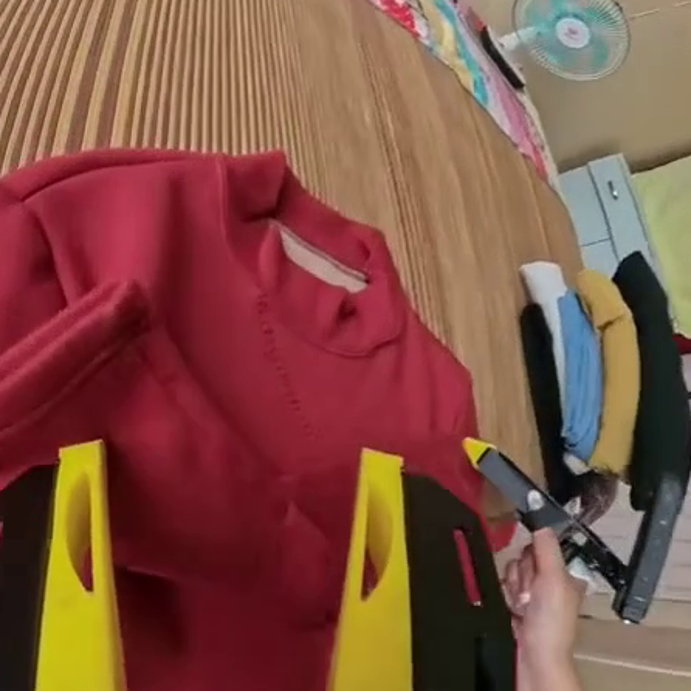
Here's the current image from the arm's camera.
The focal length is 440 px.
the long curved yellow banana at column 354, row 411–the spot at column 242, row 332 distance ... No long curved yellow banana in view
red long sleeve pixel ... column 211, row 316
